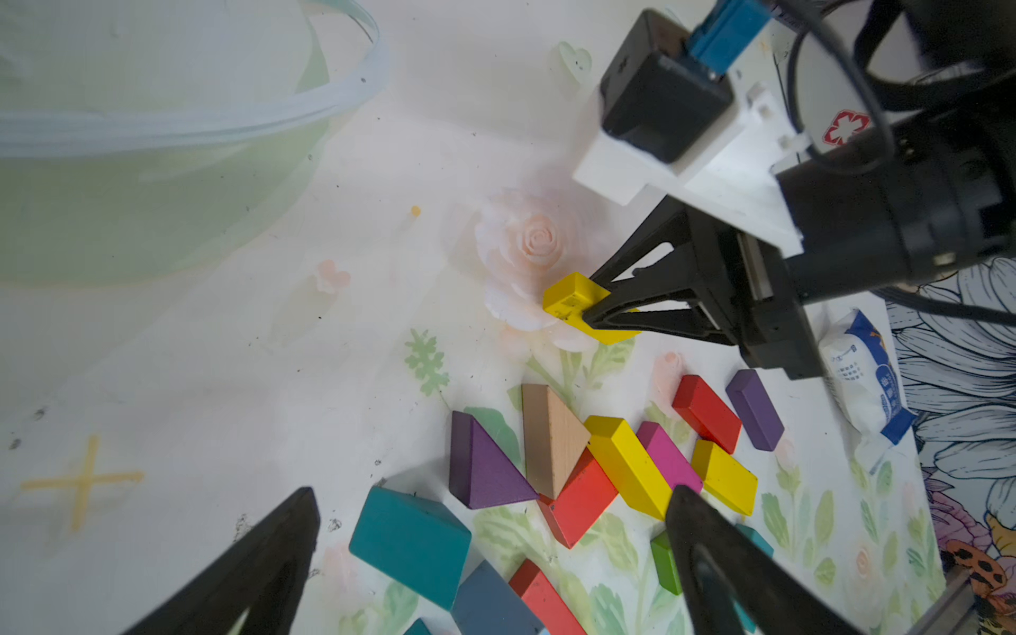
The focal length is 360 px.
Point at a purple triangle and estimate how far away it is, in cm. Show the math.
Pixel: (484, 479)
Edges: (451, 491), (501, 449)
Apparent span = sqrt((501 - 451)^2 + (491 - 449)^2) = 65 px
Actual span ≈ 3.5 cm
Distance = focal length * actual span / apparent span = 360 * 3.5 / 65 = 19.4 cm
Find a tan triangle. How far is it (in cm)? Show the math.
Pixel: (555, 433)
Edges: (524, 442), (589, 439)
Apparent span = sqrt((589 - 524)^2 + (442 - 439)^2) = 65 px
Actual span ≈ 3.9 cm
Distance = focal length * actual span / apparent span = 360 * 3.9 / 65 = 21.6 cm
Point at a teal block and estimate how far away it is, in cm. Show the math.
Pixel: (410, 538)
Edges: (362, 510), (463, 568)
Apparent span = sqrt((463 - 362)^2 + (568 - 510)^2) = 116 px
Actual span ≈ 5.7 cm
Distance = focal length * actual span / apparent span = 360 * 5.7 / 116 = 17.7 cm
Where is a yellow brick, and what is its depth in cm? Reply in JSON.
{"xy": [619, 453], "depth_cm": 20.3}
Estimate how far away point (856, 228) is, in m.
0.136
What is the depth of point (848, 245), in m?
0.139
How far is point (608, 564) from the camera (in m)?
0.237
